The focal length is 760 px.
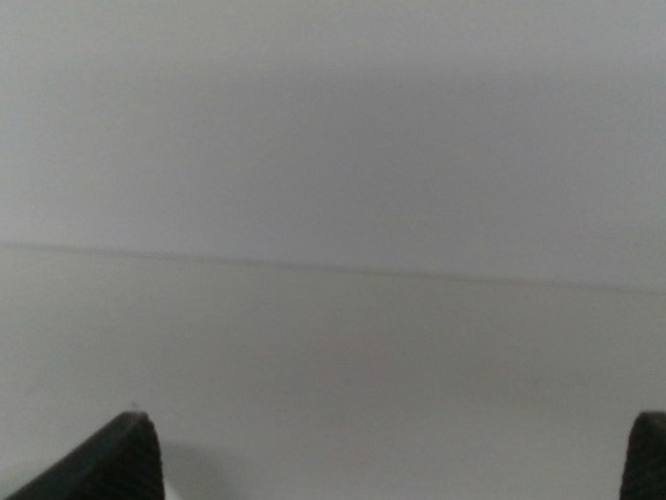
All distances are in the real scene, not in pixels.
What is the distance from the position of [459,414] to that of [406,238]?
15.6 cm

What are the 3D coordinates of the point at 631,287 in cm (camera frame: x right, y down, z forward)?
(23.1, 2.9, 58.4)

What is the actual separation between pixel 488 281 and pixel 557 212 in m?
0.086

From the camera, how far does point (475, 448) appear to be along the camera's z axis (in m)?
0.492

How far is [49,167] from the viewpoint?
651 mm

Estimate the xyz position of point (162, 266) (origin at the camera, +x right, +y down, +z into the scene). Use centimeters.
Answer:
(-14.5, 1.4, 65.3)

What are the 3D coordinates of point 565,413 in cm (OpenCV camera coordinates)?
(15.6, 11.0, 50.6)

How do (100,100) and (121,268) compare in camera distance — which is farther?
(121,268)

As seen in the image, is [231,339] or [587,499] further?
[231,339]

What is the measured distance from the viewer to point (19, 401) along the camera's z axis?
550mm

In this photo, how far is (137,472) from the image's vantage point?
10.7 centimetres

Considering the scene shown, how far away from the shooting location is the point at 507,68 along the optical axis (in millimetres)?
492

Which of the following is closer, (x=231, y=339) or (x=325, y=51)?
(x=325, y=51)

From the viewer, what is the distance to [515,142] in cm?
52.5

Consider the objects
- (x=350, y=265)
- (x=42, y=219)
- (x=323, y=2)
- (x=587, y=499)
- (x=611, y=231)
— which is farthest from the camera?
(x=42, y=219)

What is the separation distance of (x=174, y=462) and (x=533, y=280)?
0.306 metres

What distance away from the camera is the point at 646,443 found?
108mm

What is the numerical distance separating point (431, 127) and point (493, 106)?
0.046 meters

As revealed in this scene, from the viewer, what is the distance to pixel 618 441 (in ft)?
1.587

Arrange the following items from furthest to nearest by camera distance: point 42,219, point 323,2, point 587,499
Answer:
point 42,219
point 323,2
point 587,499

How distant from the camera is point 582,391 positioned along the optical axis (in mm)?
518

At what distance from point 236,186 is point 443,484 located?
0.935 feet

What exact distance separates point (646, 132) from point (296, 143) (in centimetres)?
24.4
